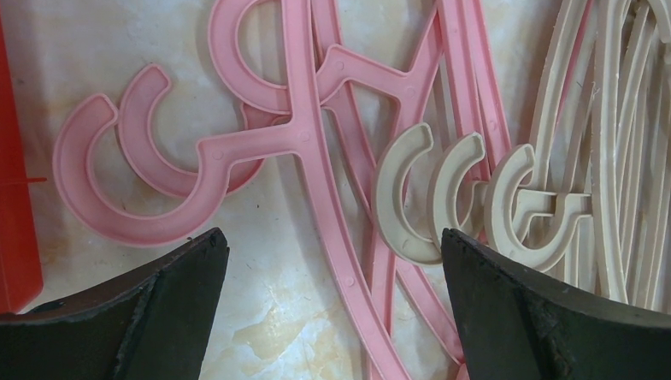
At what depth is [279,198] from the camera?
0.710ft

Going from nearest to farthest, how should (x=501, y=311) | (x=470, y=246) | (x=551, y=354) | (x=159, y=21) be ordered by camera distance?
(x=551, y=354) < (x=501, y=311) < (x=470, y=246) < (x=159, y=21)

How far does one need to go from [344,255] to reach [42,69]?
18.2cm

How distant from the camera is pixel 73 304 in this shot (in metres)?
0.075

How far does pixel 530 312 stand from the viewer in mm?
83

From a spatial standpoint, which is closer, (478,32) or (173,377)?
(173,377)

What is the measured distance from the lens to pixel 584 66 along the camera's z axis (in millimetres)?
253

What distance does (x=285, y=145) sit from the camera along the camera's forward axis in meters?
0.196

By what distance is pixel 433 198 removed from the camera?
190 millimetres

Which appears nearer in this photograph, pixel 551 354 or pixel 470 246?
pixel 551 354

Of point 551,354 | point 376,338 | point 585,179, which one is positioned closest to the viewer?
point 551,354

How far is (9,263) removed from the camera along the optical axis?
0.159 metres

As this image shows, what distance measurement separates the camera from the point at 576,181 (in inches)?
9.69

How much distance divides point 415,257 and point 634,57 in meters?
0.221

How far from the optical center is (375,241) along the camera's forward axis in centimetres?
22.0

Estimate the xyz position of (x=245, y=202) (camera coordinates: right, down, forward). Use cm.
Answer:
(-5.2, 0.7, 21.1)

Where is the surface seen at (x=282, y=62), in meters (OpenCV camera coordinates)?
(-0.031, -0.074, 0.212)

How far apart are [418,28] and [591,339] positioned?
0.213 metres

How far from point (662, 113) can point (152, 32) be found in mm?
368

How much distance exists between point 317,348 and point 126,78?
189 millimetres

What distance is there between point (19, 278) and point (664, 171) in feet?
1.415

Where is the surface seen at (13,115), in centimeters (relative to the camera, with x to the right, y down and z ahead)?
(-15.5, -3.5, 17.4)
